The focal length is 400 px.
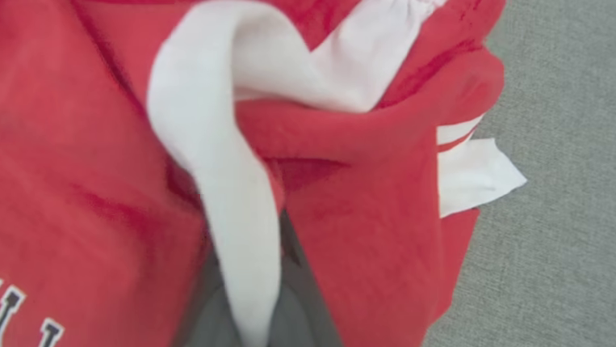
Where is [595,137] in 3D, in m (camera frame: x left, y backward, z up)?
(-0.123, -0.185, 0.015)

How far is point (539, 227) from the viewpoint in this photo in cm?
17.5

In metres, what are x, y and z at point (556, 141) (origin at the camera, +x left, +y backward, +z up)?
(-0.106, -0.184, 0.014)

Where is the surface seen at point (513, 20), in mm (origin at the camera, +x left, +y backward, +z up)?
(-98, -199, 73)

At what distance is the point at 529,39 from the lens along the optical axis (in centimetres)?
19.6

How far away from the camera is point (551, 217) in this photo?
176 mm

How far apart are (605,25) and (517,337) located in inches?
5.98

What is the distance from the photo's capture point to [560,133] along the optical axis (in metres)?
0.185

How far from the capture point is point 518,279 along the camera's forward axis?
0.170 metres

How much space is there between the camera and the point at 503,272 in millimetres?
171

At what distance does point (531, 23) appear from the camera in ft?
0.653

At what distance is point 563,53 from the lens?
0.195m

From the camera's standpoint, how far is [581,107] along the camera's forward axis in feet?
0.617
